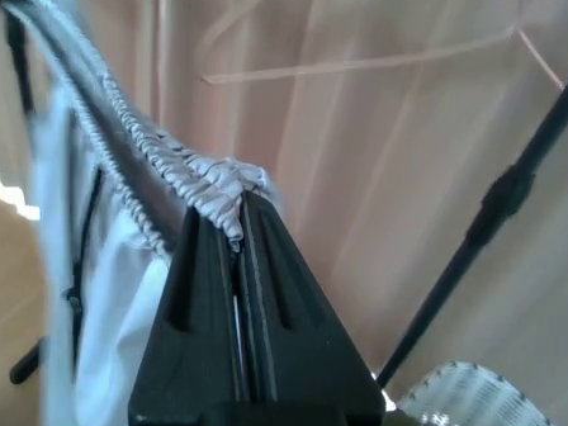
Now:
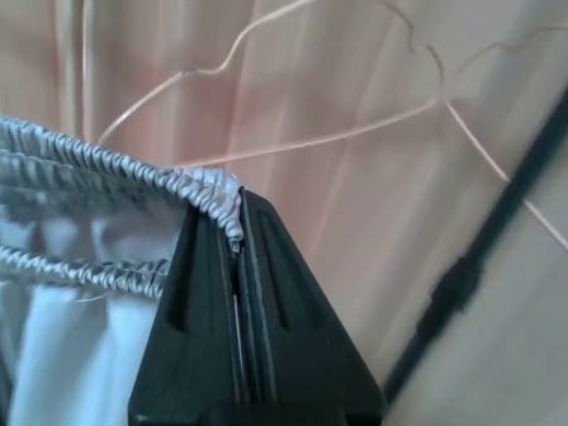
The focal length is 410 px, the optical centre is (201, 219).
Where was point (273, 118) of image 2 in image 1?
[340, 51]
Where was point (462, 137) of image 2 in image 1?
[532, 65]
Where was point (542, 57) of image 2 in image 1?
out of view
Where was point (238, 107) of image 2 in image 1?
[307, 41]
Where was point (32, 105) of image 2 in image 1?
[112, 46]
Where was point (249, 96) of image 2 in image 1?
[317, 30]
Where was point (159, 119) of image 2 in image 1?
[230, 56]
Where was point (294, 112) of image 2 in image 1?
[361, 44]
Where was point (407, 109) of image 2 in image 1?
[476, 38]
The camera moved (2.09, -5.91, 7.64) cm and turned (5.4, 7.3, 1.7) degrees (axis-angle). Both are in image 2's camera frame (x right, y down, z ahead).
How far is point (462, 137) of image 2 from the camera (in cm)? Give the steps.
Same point in image 1: (532, 65)
Lens distortion: too large to triangulate
Depth ≈ 56.1 cm
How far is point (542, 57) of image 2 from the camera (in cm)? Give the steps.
Same point in image 1: out of view, so can't triangulate
Depth ≈ 48.7 cm
